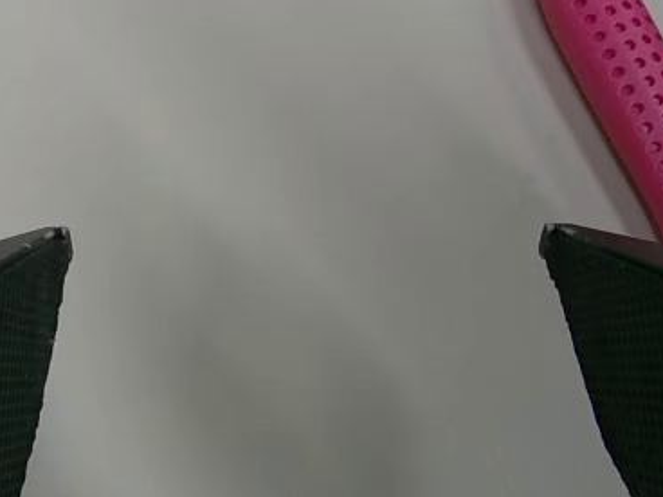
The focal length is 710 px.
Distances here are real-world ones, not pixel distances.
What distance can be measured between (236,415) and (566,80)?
11.2 cm

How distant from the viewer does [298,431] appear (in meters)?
0.151

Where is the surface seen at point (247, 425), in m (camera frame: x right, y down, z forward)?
(-0.018, 0.037, 0.150)

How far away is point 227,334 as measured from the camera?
155 mm

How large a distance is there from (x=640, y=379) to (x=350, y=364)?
7.9 cm

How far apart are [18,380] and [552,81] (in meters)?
0.144

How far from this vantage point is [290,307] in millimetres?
157

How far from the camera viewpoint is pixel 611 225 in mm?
170

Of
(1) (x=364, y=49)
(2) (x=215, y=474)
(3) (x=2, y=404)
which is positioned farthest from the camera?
(1) (x=364, y=49)

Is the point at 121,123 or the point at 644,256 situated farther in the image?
the point at 121,123

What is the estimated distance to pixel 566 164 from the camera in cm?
17.1

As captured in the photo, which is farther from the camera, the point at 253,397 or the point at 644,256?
the point at 253,397

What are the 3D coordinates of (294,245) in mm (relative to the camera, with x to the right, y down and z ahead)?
(-9, -1, 161)

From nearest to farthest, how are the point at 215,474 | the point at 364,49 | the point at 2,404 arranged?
the point at 2,404 < the point at 215,474 < the point at 364,49

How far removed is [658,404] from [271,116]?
113 millimetres

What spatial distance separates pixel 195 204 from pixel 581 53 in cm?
9.6

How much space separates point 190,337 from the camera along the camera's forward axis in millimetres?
153

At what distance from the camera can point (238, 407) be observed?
151 millimetres

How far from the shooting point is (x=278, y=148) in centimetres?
16.7

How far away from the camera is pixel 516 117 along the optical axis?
6.84 inches

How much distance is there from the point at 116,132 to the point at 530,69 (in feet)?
0.337

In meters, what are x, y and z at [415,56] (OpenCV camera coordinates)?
(0.020, -0.048, 0.175)

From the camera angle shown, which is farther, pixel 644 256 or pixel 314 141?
pixel 314 141
